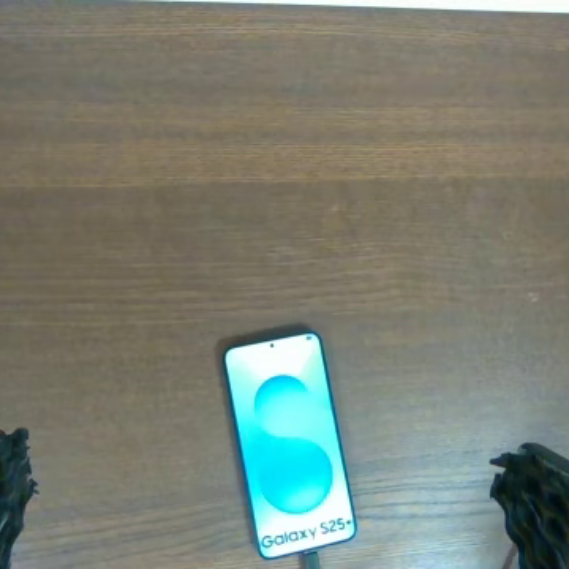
> How far apart are the jaw tips and the phone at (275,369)?
A: 21.2 in
B: 11.4 in
C: 6.1 in
D: 39.5 in
B
